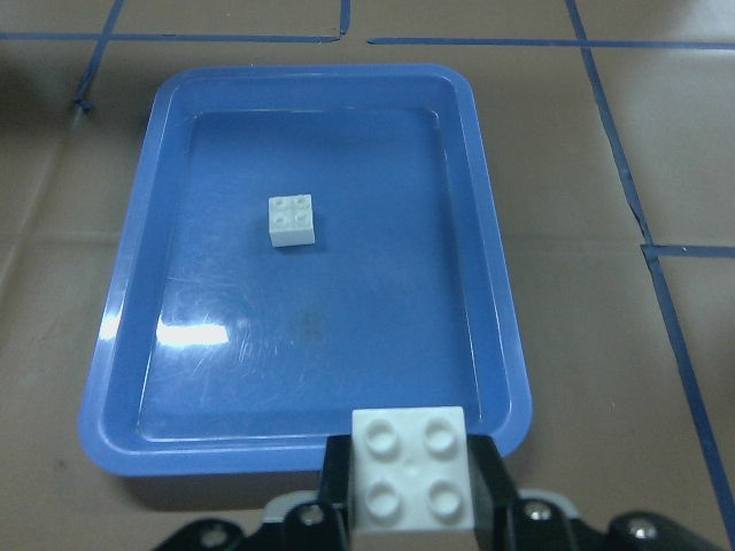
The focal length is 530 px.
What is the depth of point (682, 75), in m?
0.513
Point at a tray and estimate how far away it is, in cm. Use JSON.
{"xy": [241, 349], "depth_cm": 36.3}
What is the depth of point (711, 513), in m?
0.311
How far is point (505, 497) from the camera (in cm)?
12.1
